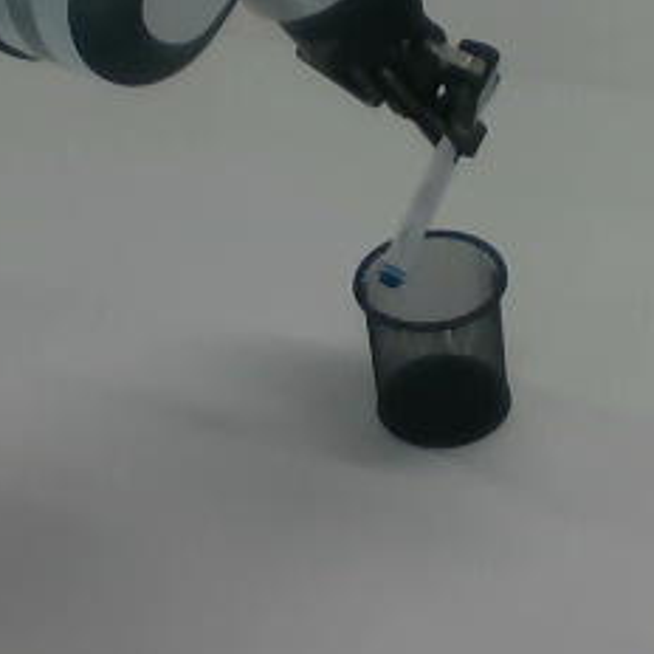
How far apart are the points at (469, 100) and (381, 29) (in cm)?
7.0
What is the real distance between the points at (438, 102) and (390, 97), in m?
0.03
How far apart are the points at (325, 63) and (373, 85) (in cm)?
6.1
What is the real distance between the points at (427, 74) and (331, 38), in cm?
7.0
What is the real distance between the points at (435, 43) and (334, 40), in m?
0.06
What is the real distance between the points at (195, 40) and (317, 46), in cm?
13.7
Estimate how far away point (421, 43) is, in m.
0.90
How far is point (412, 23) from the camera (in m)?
0.89
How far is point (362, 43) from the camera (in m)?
0.88
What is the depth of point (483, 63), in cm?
89.9
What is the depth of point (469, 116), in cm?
93.4
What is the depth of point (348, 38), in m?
0.88
